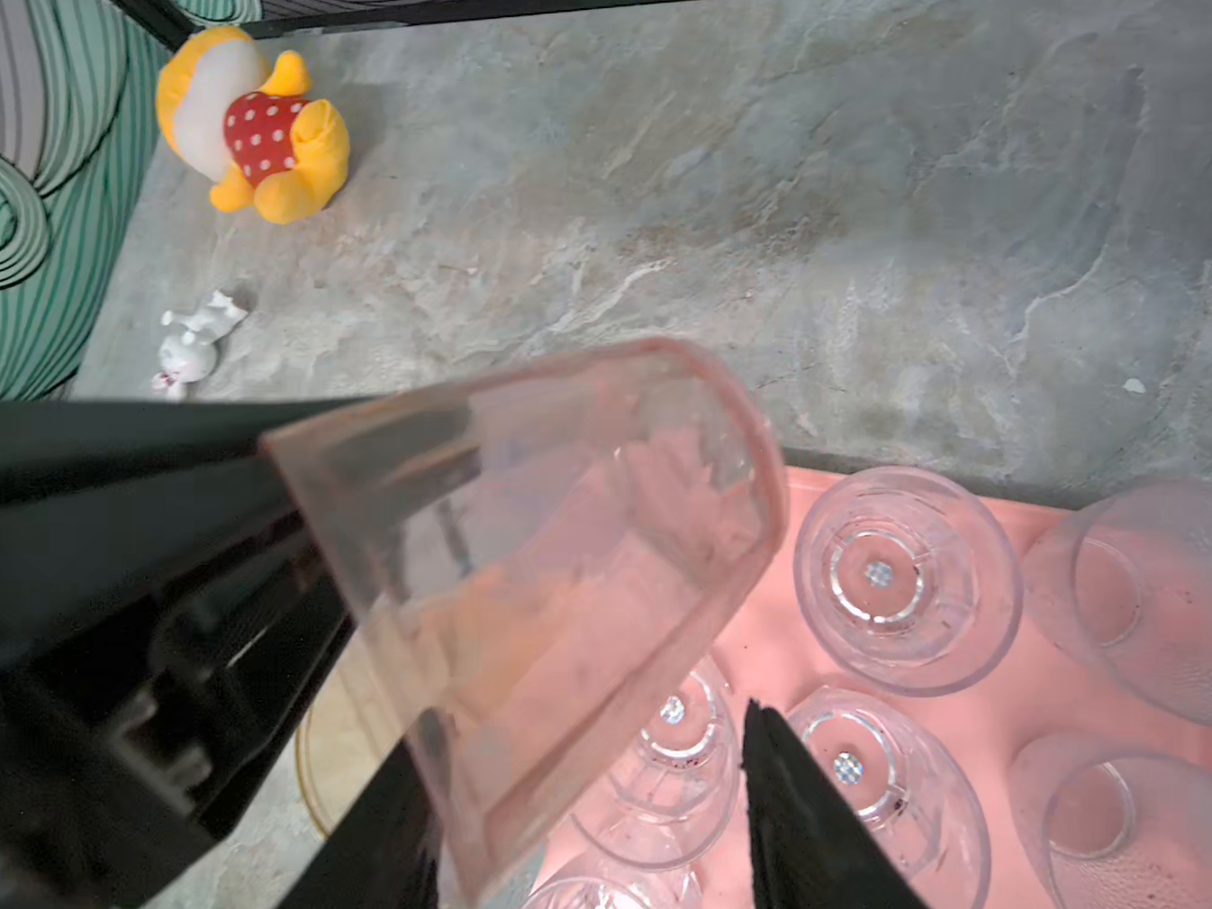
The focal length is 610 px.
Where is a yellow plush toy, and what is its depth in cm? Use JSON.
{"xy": [240, 122], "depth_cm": 47.9}
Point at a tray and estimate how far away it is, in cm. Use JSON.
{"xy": [1039, 693], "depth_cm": 29.7}
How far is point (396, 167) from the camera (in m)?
0.505
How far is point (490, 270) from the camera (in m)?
0.453
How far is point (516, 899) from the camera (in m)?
0.341
